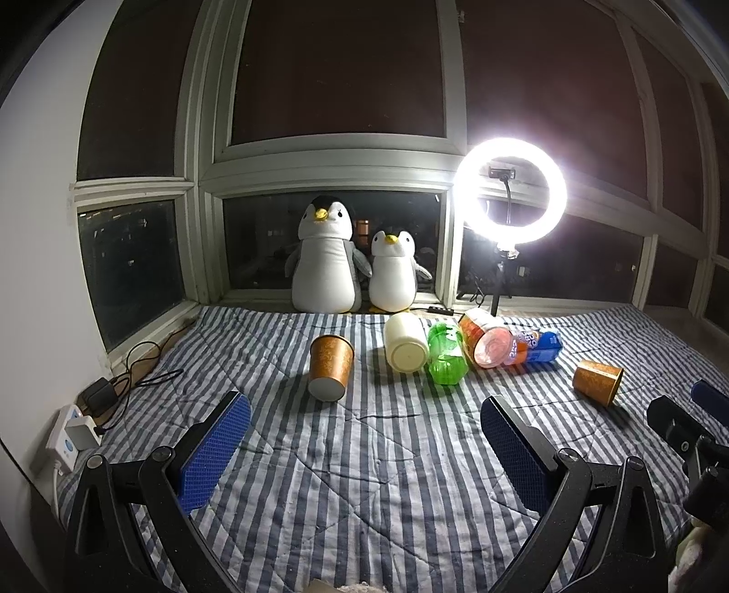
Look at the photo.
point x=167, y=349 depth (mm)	506
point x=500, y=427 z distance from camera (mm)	94
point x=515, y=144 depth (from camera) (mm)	450
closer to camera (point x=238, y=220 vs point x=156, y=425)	point x=156, y=425
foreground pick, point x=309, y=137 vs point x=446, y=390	point x=446, y=390
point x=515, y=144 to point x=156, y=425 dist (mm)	829
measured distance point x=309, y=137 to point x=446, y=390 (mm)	673
